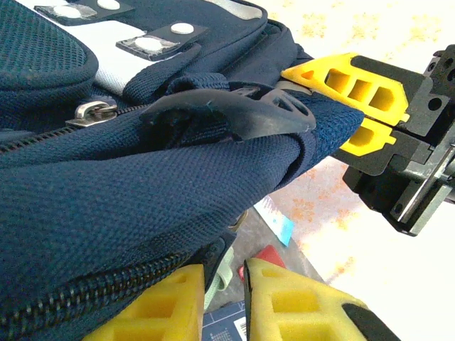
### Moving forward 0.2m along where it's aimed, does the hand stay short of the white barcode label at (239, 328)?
No

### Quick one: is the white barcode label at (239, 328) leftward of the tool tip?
No

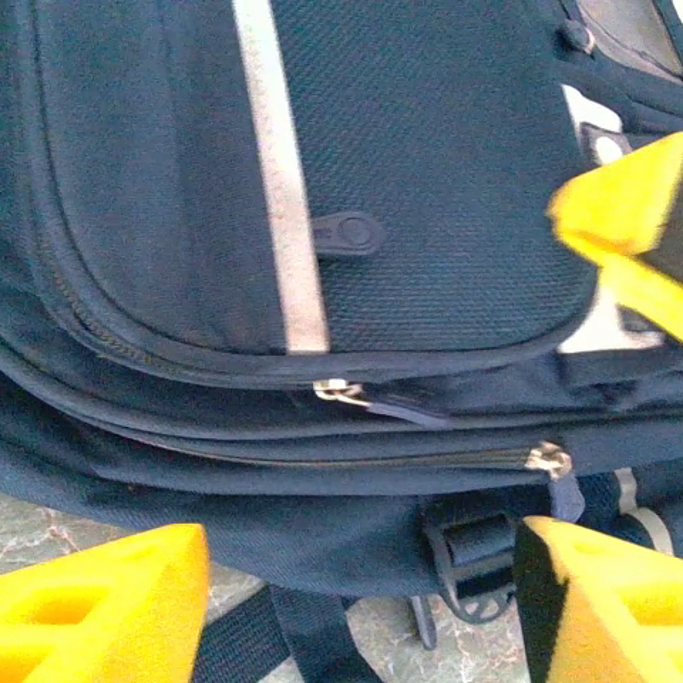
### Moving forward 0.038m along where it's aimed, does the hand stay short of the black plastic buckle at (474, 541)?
Yes

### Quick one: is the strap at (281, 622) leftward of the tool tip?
Yes

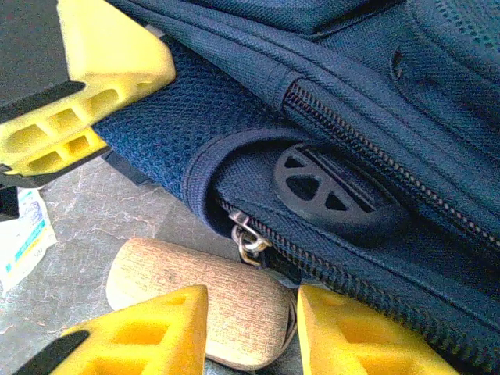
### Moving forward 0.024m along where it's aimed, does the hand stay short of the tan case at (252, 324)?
Yes

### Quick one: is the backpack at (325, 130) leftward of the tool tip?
No

